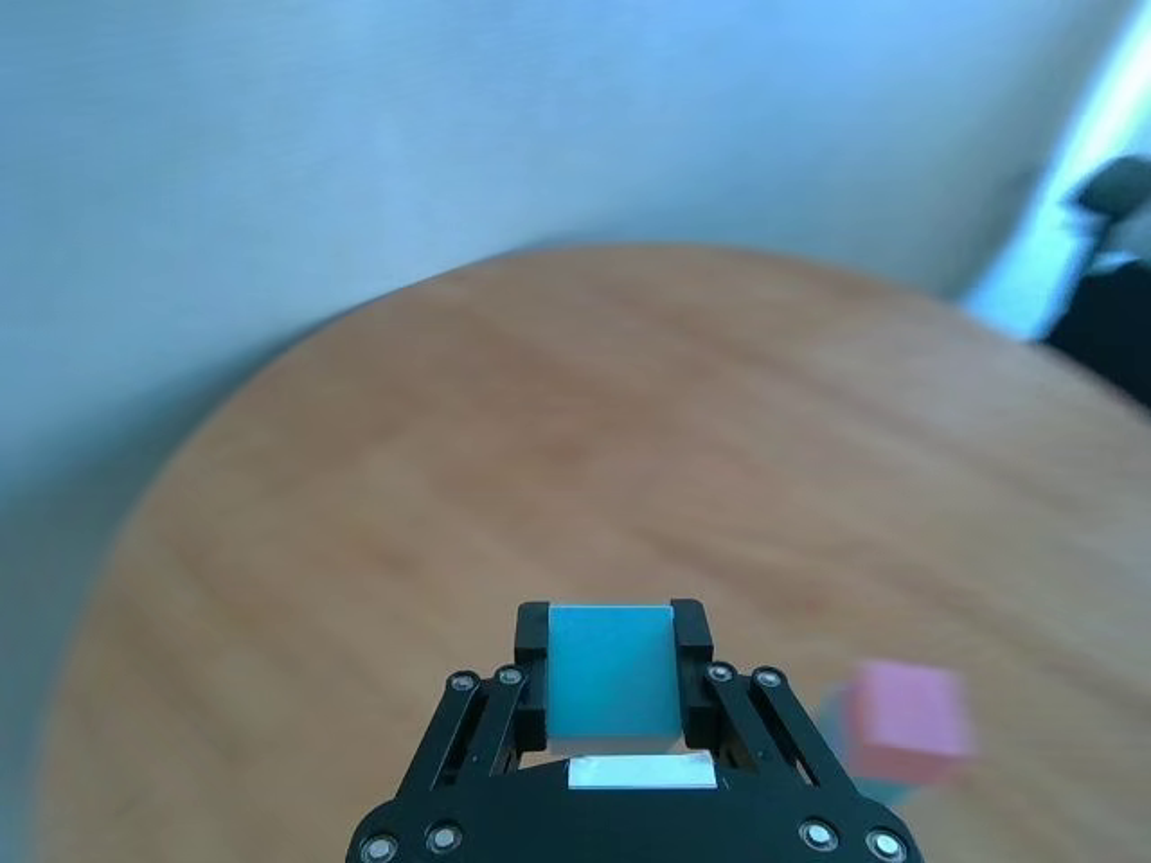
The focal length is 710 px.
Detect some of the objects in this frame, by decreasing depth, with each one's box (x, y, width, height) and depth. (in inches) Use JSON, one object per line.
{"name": "black chair", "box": [1043, 156, 108, 254], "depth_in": 40.7}
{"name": "pink cube", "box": [847, 660, 126, 126], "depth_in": 9.2}

